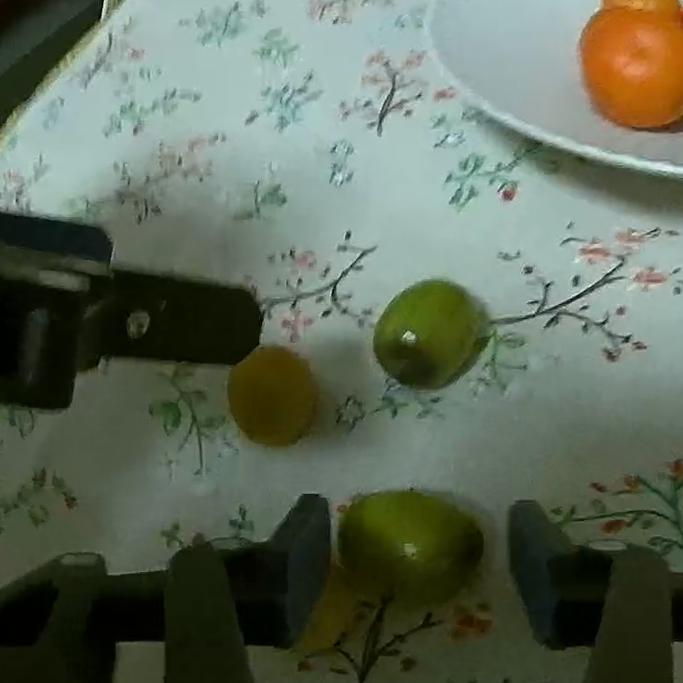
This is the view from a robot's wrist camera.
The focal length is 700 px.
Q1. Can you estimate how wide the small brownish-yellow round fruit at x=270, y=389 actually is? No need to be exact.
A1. 3 cm

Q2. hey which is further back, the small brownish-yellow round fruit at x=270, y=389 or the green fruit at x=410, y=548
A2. the small brownish-yellow round fruit

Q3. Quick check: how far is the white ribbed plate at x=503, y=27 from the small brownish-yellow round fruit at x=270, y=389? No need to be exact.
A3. 18 cm

